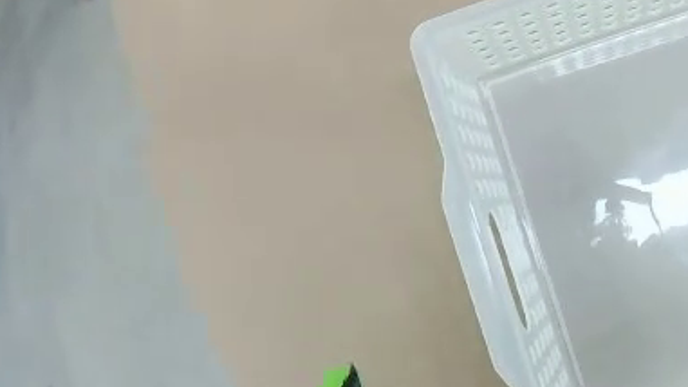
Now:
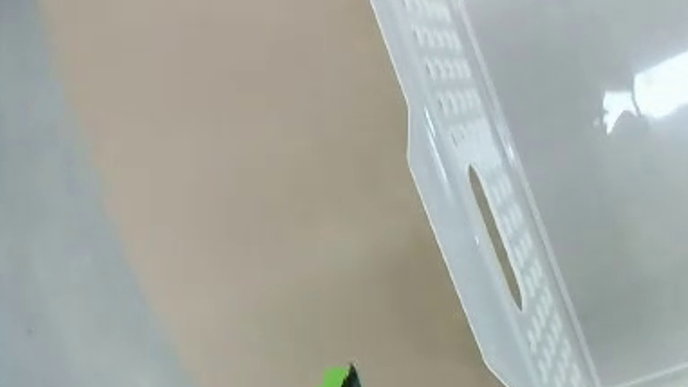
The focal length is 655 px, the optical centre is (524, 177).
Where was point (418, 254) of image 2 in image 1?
[444, 295]
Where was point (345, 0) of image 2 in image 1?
[395, 83]
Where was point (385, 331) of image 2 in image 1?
[412, 361]
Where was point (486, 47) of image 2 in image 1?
[508, 125]
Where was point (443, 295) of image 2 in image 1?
[463, 331]
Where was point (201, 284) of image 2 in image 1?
[254, 315]
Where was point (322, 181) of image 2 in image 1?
[367, 231]
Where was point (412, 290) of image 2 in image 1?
[437, 326]
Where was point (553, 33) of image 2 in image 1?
[562, 115]
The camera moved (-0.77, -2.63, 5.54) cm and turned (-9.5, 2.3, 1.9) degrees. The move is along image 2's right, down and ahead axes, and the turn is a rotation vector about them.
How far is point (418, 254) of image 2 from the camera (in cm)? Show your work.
Same point in image 1: (444, 295)
Lens distortion: small
Without the rotation = (444, 295) rotated by (9.5, -2.3, -1.9) degrees = (421, 188)
Disparity in y = 188 − 254 = -66 px
Pixels from centre = 188 − 177 = 11 px
Depth = (focal length × move down − pixels from centre × move ahead) / disparity = (655 × (-2.63) − 11 × 5.54) / (-66) = (-1722.65 − 60.94) / (-66) = -1783.59 / (-66) = 27.0 cm
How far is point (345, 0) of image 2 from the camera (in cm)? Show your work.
Same point in image 1: (395, 83)
Lens distortion: too large to triangulate
Depth by eye ≈ 26.4 cm
